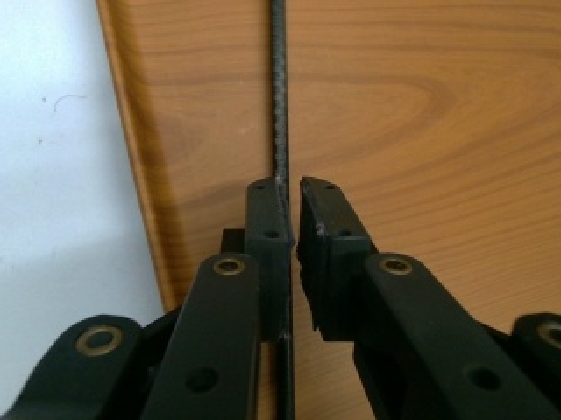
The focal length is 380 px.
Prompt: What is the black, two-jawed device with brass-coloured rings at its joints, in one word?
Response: gripper

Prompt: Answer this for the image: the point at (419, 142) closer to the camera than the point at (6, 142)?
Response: nope

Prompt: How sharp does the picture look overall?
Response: slightly soft and grainy

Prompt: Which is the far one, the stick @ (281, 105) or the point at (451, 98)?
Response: the point at (451, 98)

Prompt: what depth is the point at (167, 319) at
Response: 0.069 m

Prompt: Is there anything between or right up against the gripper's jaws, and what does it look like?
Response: a thin, dark strip

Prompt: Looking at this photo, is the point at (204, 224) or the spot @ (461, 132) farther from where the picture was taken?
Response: the spot @ (461, 132)

